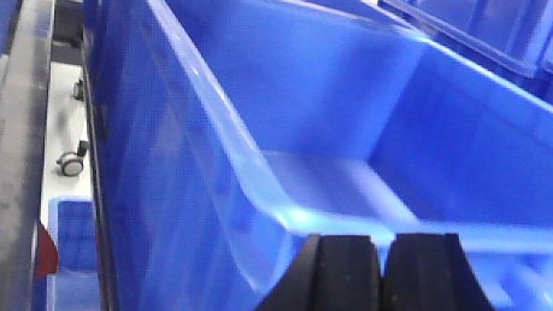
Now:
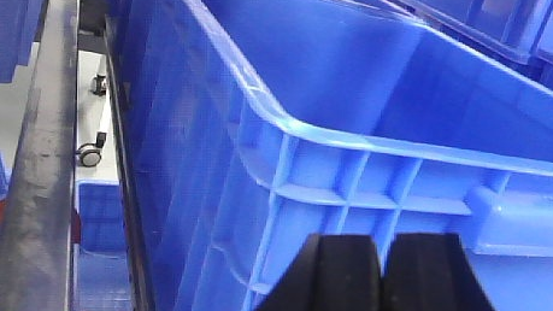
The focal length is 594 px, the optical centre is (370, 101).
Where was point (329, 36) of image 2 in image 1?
[324, 53]
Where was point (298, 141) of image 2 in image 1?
[303, 238]
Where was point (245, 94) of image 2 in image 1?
[234, 170]
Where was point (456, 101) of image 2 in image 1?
[463, 124]
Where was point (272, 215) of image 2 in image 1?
out of view
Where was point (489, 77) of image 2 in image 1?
[501, 100]
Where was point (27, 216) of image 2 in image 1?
out of view
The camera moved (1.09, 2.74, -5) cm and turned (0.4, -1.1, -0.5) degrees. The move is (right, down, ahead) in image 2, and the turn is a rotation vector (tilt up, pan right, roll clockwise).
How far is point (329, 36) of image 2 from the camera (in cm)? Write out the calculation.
In image 1: (324, 53)
Lens distortion: small
With the camera's turn undone = (324, 53) rotated by (-0.4, 1.1, 0.5) degrees = (336, 57)
Disparity in y = 57 - 36 = 21 px
Pixels from centre = 57 - 101 = -44 px
Depth = (focal length · move down - pixels from centre · move ahead) / disparity = (594 · 2.74 - (-44) · (-5)) / 21 = (1627.56 - 220) / 21 = 1407.56 / 21 = 67.0 cm
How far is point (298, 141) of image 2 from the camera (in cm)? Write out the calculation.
In image 1: (303, 238)
Lens distortion: small
With the camera's turn undone = (303, 238) rotated by (-0.4, 1.1, 0.5) degrees = (313, 242)
Disparity in y = 242 - 141 = 101 px
Pixels from centre = 242 - 101 = 141 px
Depth = (focal length · move down - pixels from centre · move ahead) / disparity = (594 · 2.74 - 141 · (-5)) / 101 = (1627.56 - (-705)) / 101 = 2332.56 / 101 = 23.1 cm
